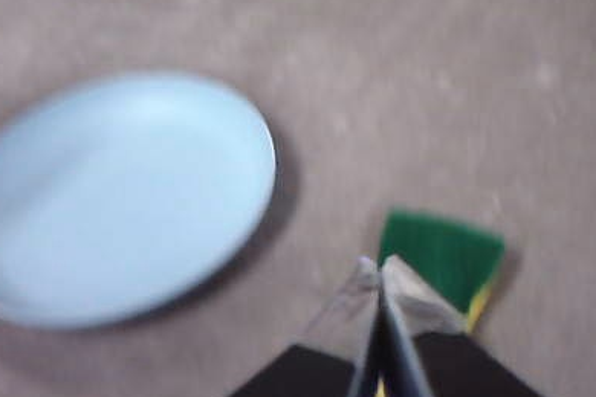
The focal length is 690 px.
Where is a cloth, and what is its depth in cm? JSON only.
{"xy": [443, 252], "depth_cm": 36.9}
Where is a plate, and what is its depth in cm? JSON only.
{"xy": [112, 191], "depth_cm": 45.2}
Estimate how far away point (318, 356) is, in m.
0.092
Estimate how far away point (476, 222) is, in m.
0.423
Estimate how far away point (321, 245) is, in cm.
41.9
